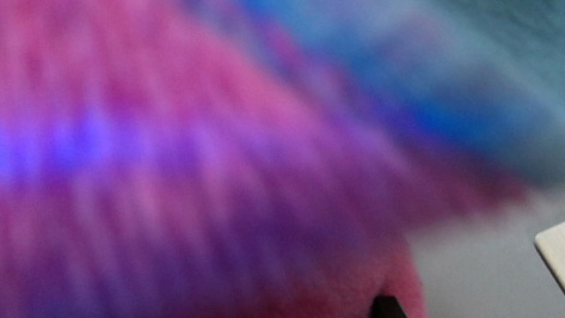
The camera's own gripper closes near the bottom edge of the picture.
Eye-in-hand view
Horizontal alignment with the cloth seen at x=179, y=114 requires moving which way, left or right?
left
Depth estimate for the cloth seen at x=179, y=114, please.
approx. 12.6 centimetres
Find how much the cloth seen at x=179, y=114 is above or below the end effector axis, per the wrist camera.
7.0 centimetres up
